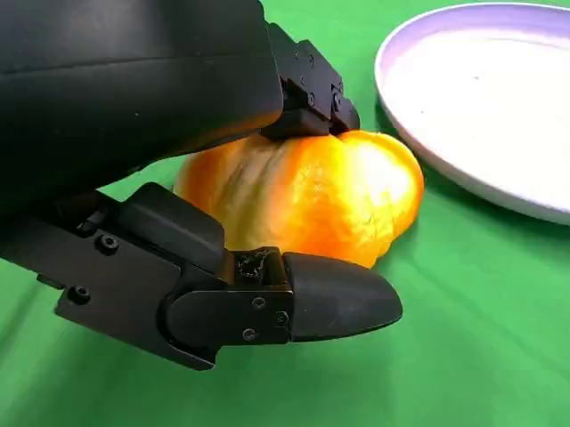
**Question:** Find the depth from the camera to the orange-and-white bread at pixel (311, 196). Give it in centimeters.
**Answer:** About 11.9 centimeters from the camera.

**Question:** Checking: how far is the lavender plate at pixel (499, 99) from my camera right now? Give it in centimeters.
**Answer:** About 21.6 centimeters from the camera.

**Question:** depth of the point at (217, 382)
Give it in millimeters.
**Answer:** 124 millimeters.

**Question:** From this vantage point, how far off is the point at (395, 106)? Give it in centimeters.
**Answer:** It's about 20.6 centimeters away.

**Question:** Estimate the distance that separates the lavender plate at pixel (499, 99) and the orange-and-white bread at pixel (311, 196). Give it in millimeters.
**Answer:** Close to 169 millimeters.

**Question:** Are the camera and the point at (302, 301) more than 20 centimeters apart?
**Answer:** no

